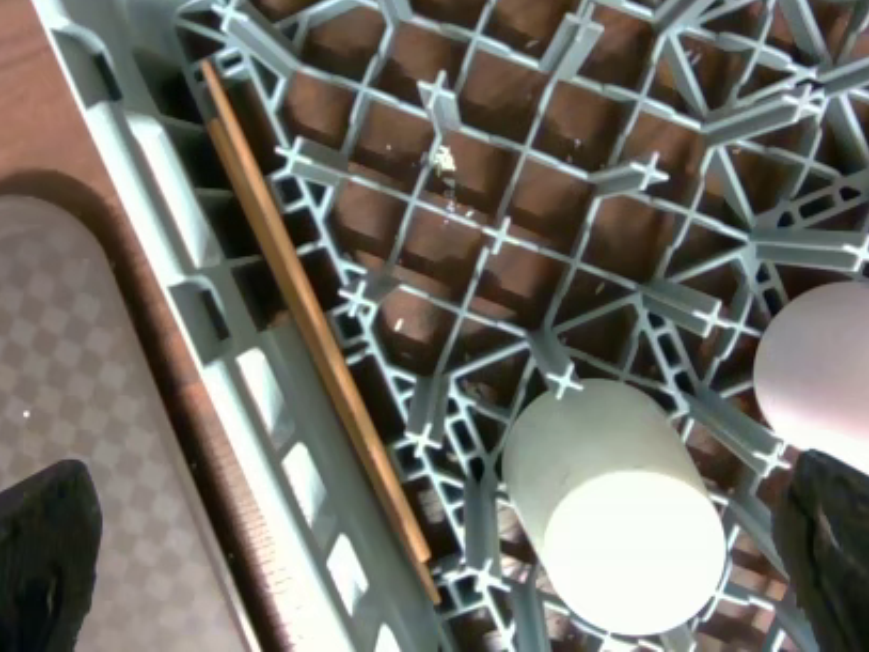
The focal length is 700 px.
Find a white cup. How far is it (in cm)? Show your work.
Location: (601, 477)
Opposite edges: (534, 549), (694, 468)
Size in pixels = sqrt((694 - 534)^2 + (549 - 468)^2) = 179 px
Actual size: about 6.0 cm
Depth = focal length * actual size / size in pixels = 700 * 6.0 / 179 = 23.5 cm
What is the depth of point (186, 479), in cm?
33.6
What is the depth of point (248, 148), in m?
0.316
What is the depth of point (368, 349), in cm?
31.8
